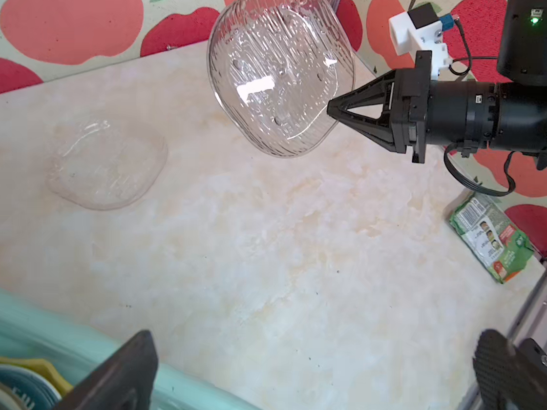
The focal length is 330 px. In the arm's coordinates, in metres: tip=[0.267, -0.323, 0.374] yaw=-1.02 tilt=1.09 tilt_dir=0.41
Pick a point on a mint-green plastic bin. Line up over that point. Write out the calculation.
Mint-green plastic bin: pixel (211, 399)
Where the gripper would land: (231, 390)
Error right in the picture ≈ -0.025 m
Error up in the picture ≈ -0.010 m
Picture right, in the arm's axes = (cos(yaw), sin(yaw)) = (cos(-1.02), sin(-1.02)) = (0.523, -0.852)
Picture up, in the arm's axes = (-sin(yaw), cos(yaw)) = (0.852, 0.523)
Move = error right × picture right + error up × picture up = -0.025 × (0.523, -0.852) + (-0.010) × (0.852, 0.523) = (-0.022, 0.016) m
New position = tip + move = (0.267, -0.323) + (-0.022, 0.016) = (0.245, -0.307) m
Distance to move = √((-0.022)² + 0.016²) = 0.027 m
Lined up to begin with (within 0.02 m)? 0.027 ≥ 0.02, so no
